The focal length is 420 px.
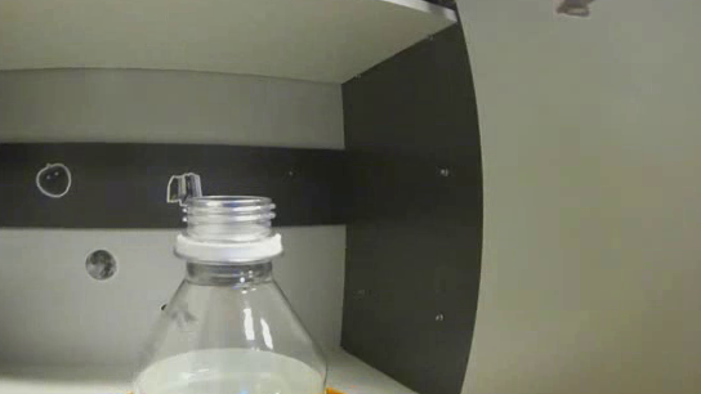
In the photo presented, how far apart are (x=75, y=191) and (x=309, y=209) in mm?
314

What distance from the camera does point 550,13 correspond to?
26.7cm

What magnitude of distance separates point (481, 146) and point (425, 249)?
0.144 meters

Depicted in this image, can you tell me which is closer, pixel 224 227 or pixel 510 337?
pixel 224 227

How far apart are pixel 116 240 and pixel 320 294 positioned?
294mm

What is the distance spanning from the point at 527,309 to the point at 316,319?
352 mm

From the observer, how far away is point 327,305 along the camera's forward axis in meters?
0.582

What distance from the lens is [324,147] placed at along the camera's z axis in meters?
0.589

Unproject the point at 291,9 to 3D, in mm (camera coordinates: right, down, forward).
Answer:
(-45, -204, 357)

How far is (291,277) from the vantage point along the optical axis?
55.3cm

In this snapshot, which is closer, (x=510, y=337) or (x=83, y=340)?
(x=510, y=337)

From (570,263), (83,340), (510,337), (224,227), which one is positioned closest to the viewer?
(224,227)

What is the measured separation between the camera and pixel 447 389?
15.07 inches

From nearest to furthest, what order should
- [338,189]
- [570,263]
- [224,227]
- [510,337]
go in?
[224,227]
[570,263]
[510,337]
[338,189]

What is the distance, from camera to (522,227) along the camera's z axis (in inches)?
12.05

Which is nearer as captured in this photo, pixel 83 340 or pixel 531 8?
pixel 531 8

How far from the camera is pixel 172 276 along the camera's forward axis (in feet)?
1.541

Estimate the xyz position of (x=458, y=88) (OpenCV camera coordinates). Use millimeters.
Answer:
(112, -119, 390)

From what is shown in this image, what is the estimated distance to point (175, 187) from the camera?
18.75 inches

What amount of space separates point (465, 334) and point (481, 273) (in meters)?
0.079

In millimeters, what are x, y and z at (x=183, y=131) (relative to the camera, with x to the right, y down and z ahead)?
(-209, -96, 486)

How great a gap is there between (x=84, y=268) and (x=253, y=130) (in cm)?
30.2

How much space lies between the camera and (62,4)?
263 mm
